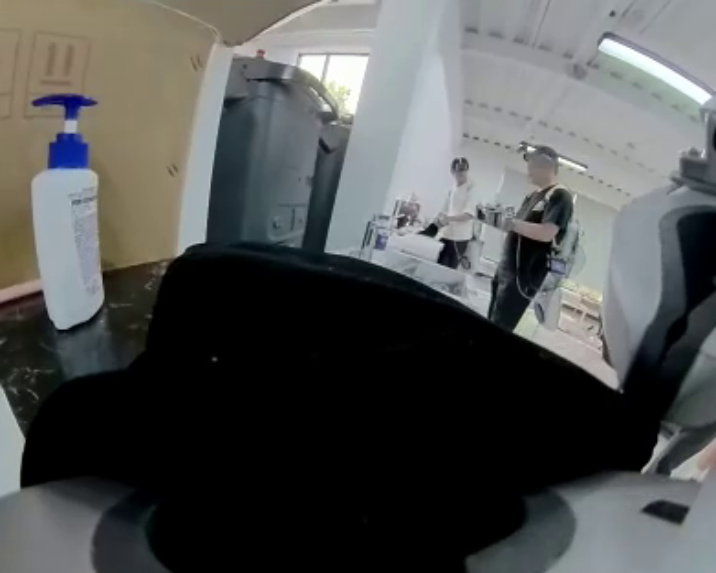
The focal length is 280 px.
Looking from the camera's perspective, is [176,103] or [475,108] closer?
[176,103]

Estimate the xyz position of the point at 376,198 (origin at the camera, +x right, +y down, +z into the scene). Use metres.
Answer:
(0.084, -0.394, 1.216)

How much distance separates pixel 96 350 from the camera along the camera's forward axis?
0.456ft

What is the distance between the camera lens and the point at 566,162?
12.527 feet

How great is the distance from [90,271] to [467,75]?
13.814ft

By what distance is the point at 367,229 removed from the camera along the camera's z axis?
0.965 m

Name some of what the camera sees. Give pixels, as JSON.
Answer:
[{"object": "bag", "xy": [358, 389]}]

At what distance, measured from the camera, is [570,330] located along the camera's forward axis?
3515mm

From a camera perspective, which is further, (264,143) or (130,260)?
(264,143)

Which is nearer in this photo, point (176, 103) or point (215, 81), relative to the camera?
point (176, 103)

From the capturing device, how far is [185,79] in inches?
8.94

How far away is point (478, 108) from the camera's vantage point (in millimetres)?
3846

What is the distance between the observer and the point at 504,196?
441.9cm

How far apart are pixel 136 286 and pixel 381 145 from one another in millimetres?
1156

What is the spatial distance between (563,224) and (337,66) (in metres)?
3.710

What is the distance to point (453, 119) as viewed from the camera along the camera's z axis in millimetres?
4097

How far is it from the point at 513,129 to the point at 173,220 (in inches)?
206.17

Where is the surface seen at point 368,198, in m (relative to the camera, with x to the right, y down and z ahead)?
(0.052, -0.398, 1.228)
